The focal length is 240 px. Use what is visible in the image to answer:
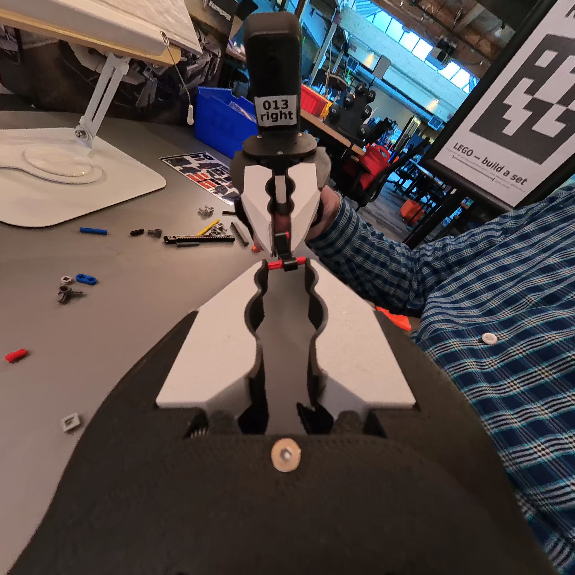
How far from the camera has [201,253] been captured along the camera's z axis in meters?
0.33

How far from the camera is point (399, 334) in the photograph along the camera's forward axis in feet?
0.27

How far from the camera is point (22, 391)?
16.1 cm

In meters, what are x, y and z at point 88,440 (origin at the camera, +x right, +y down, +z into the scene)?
(-0.045, 0.035, 0.055)

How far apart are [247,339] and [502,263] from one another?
337 mm

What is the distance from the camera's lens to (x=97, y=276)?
24.0 centimetres

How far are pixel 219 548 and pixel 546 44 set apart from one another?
731 millimetres

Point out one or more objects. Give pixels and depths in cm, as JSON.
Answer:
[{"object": "white stand", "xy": [62, 174], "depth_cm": 29.7}, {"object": "red axle", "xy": [274, 265], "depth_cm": 16.3}, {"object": "grey table", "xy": [124, 326], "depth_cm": 22.0}, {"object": "blue pin", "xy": [93, 231], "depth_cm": 26.9}, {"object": "blue bin", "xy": [222, 119], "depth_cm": 55.5}, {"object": "short black beam", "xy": [282, 244], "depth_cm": 16.9}]

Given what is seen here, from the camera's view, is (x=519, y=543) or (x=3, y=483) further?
(x=3, y=483)

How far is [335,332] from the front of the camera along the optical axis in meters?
0.08

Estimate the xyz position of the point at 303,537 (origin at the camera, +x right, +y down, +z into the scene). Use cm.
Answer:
(0.3, 4.1, 3.9)

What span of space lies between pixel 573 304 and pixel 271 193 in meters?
0.27

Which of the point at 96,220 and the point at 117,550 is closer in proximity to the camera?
the point at 117,550

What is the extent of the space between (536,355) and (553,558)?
11.5 cm

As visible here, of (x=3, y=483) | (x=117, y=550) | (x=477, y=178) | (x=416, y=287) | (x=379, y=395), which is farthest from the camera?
(x=477, y=178)

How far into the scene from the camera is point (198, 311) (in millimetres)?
94

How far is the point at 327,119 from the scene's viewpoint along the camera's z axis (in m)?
1.70

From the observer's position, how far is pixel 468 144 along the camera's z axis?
498 millimetres
